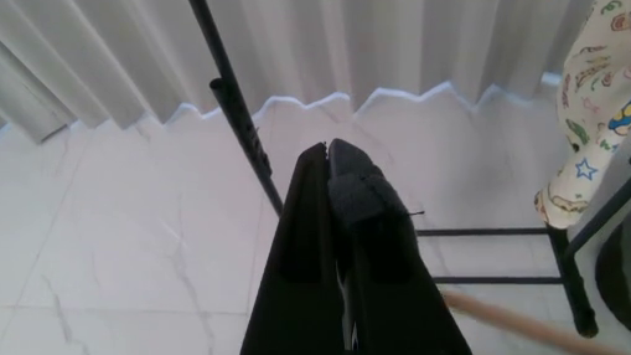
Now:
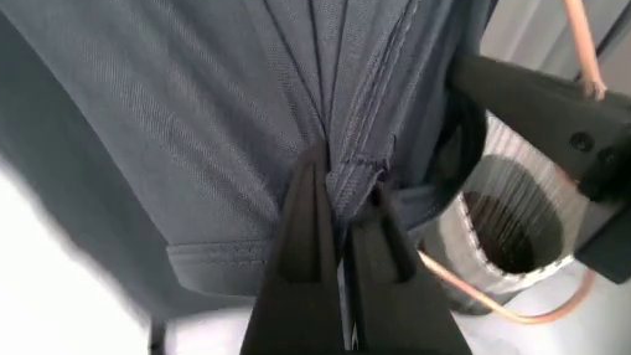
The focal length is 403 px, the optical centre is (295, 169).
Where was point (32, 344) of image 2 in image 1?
[199, 280]
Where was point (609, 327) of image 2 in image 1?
out of view
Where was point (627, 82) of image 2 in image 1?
out of view
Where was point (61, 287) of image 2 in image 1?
[223, 234]
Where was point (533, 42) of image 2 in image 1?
out of view
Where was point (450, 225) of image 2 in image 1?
out of view
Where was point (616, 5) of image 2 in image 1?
out of view
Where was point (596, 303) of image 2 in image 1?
out of view
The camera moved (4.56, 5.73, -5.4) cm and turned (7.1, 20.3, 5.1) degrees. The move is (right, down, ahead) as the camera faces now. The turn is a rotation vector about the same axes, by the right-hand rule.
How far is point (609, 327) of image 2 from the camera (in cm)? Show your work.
In image 1: out of view, so can't triangulate
Estimated depth ≈ 117.3 cm
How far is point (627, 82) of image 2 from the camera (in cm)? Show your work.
In image 1: out of view, so can't triangulate
Estimated depth ≈ 138.0 cm
